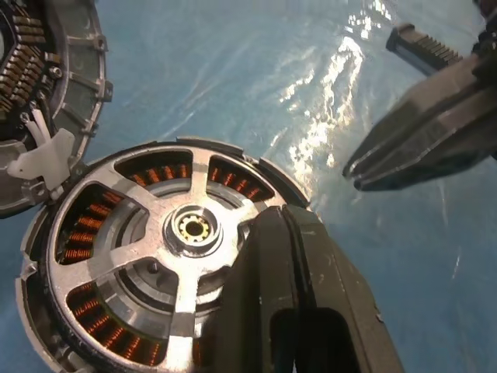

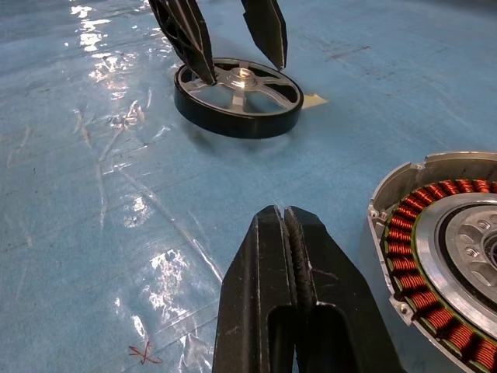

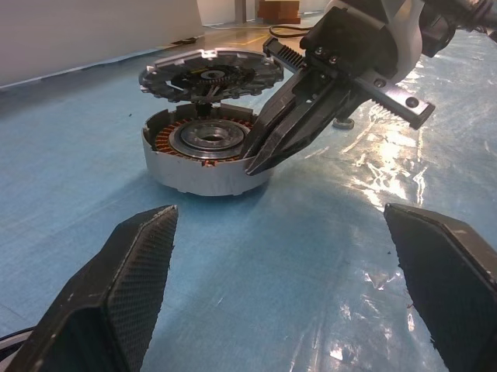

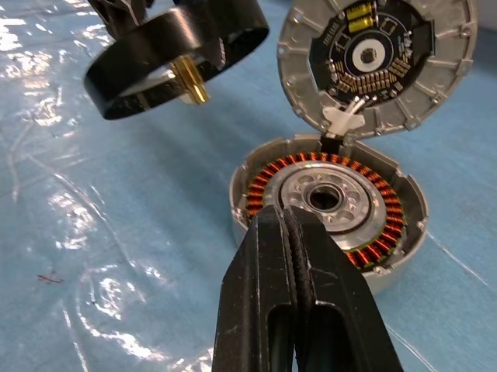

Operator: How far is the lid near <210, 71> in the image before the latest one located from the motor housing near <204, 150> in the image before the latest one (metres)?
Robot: 0.048 m
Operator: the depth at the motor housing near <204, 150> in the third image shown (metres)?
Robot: 0.195 m
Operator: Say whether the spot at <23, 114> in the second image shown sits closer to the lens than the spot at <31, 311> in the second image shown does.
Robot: no
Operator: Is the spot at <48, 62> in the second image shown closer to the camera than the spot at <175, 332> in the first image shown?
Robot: no
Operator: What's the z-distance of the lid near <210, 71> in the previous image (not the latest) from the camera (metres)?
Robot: 0.176 m
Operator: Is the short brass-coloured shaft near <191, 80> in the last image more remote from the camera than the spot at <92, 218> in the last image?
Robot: no
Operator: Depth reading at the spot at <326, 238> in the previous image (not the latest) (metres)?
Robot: 0.172 m
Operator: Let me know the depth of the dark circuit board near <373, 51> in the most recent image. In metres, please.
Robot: 0.154 m
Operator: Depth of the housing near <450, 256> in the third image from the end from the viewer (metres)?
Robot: 0.103 m
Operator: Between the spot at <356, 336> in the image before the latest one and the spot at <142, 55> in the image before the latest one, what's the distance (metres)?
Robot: 0.697 m
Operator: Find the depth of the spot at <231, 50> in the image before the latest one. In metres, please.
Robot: 0.164 m
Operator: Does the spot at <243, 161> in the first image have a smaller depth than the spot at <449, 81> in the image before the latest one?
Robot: yes
